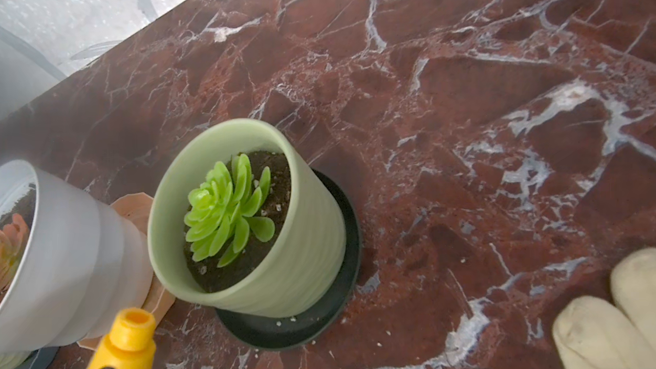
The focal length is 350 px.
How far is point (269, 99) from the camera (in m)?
0.348
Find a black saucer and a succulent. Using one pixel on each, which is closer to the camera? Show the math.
Black saucer: pixel (273, 334), depth ≈ 25.2 cm
Succulent: pixel (221, 216), depth ≈ 20.8 cm
Compare the depths: 20.8 < 25.2
Closer: succulent
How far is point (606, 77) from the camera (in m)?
0.223
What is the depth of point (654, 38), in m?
0.219
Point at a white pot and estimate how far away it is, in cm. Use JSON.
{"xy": [85, 271], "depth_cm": 24.9}
